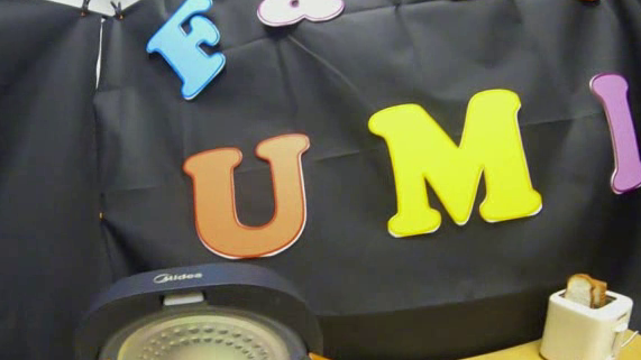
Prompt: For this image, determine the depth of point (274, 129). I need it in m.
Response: Somewhere near 0.798m.

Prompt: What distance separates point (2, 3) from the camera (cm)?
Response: The camera is 60.4cm from point (2, 3).

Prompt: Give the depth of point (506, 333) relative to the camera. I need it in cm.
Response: Its depth is about 64.8cm.

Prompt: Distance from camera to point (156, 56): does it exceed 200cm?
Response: no

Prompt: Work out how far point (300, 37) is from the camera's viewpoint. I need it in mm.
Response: Its depth is about 803mm.

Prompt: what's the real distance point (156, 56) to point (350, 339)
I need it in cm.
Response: Around 99.1cm.

